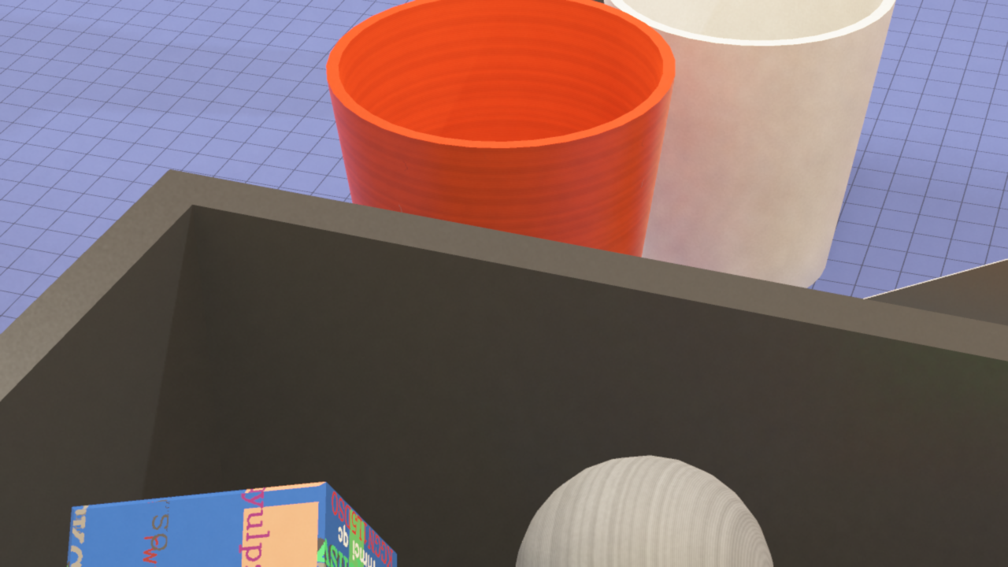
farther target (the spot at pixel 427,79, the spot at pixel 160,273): the spot at pixel 427,79
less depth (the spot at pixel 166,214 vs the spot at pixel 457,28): the spot at pixel 166,214
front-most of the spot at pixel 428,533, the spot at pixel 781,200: the spot at pixel 428,533
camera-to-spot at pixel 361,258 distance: 0.384m
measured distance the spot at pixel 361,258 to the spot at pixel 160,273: 0.039m
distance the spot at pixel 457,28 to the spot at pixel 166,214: 0.150m
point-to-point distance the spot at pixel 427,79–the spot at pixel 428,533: 0.148m
